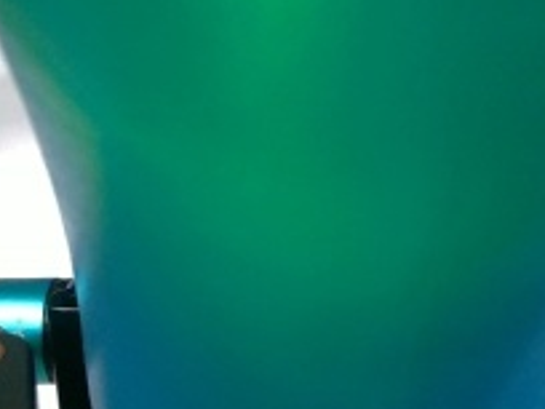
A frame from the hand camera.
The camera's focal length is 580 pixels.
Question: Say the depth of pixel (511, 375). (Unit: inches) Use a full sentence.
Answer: The range from the camera to pixel (511, 375) is 2.3 inches.

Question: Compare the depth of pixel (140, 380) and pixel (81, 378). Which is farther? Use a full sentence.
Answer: Looking at pixel (140, 380) and pixel (81, 378), the one further back is pixel (81, 378).

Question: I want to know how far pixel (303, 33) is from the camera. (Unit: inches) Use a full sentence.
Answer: From the look of it, pixel (303, 33) is 1.6 inches from the camera.

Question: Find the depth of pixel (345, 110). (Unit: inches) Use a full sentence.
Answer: The range from the camera to pixel (345, 110) is 1.7 inches.

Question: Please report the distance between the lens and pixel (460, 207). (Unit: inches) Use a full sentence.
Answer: The camera is separated from pixel (460, 207) by 1.9 inches.

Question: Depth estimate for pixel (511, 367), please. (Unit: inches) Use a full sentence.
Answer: Pixel (511, 367) sits 2.3 inches from the camera.

